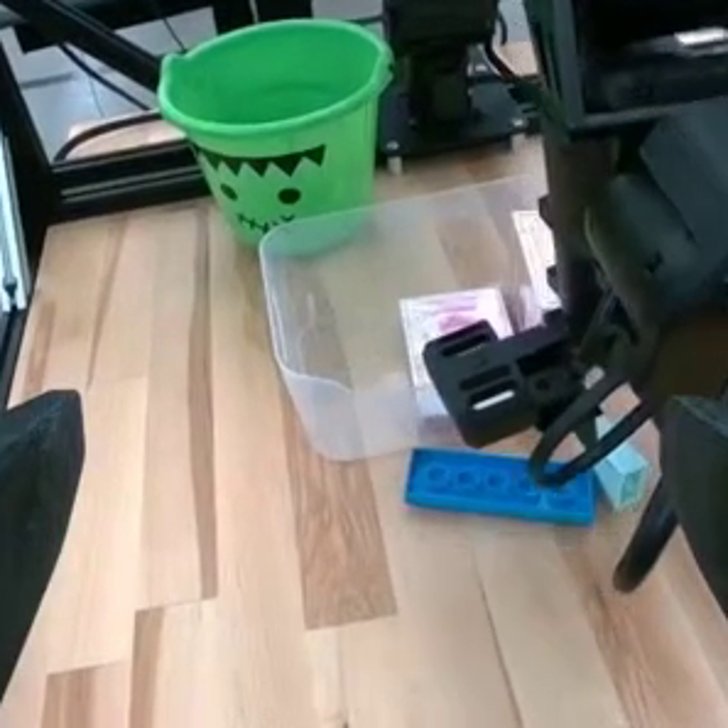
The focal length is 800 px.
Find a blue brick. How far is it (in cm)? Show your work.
Pixel: (457, 481)
Edges: (407, 474), (592, 497)
Size in the image = sqrt((592 - 407)**2 + (497 - 474)**2) = 186 px
Actual size ~ 9.8 cm
Distance from the camera = focal length * actual size / size in the image = 800 * 9.8 / 186 = 42.2 cm
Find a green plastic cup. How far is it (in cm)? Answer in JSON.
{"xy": [270, 91], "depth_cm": 64.8}
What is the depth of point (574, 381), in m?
0.348
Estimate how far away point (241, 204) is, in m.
0.579
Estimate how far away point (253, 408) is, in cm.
51.0
